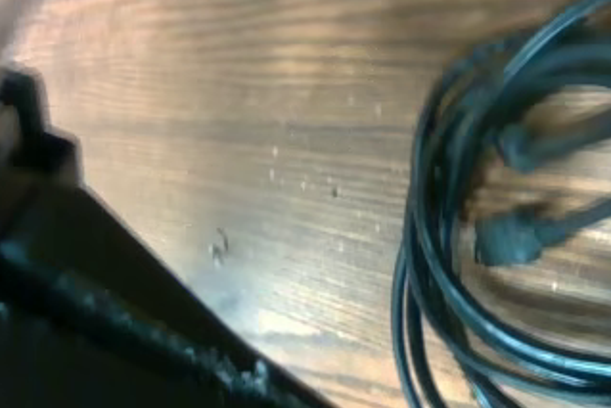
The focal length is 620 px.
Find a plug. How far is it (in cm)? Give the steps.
Pixel: (506, 240)
Edges: (501, 215), (511, 262)
Apparent span = √((511 - 501)² + (262 - 215)²) = 48 px
Actual span ≈ 1.3 cm
Distance = focal length × actual span / apparent span = 620 × 1.3 / 48 = 16.8 cm
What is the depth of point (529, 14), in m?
0.15
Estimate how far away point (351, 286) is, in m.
0.25
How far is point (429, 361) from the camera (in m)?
0.23
